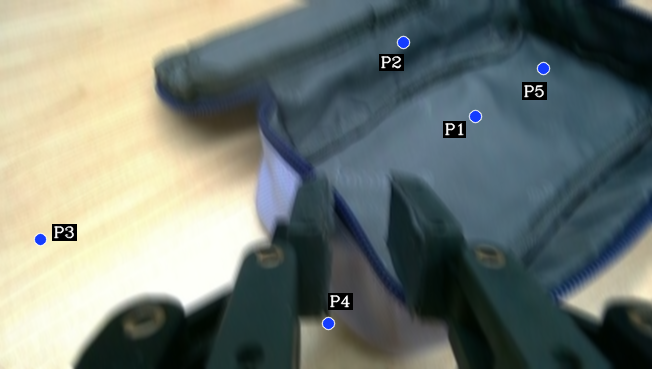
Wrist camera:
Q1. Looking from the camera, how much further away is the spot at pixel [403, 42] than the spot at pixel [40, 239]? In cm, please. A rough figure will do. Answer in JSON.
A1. {"value_cm": 3}

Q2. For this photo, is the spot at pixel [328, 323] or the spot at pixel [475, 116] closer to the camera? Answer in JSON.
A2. {"value": "spot at pixel [328, 323]"}

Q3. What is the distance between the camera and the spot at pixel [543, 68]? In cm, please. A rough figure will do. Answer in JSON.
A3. {"value_cm": 20}

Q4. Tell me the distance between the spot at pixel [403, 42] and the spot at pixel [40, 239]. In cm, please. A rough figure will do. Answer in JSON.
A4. {"value_cm": 19}

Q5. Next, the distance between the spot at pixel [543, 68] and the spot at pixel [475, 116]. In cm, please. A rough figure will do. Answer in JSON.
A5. {"value_cm": 7}

